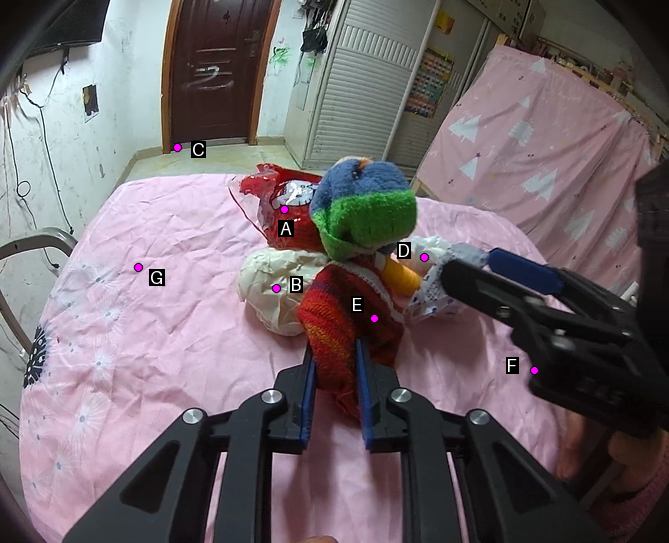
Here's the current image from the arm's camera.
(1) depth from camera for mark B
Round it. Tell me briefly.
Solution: The depth at mark B is 13 cm.
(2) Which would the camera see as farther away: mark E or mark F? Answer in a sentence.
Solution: Of mark E and mark F, the more distant from the viewpoint is mark E.
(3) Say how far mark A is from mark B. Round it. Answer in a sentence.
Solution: The 3D distance between mark A and mark B comes to 5 cm.
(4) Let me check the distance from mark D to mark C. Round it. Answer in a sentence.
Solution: The distance of mark D from mark C is about 255 cm.
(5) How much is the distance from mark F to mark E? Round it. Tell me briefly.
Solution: From mark F to mark E it is 8 cm.
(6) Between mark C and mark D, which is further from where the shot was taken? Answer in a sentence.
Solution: Measured from the camera, the farther of mark D and mark C is mark C.
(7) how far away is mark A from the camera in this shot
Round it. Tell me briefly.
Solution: The depth at mark A is 14 cm.
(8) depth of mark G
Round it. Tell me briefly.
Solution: The depth at mark G is 14 cm.
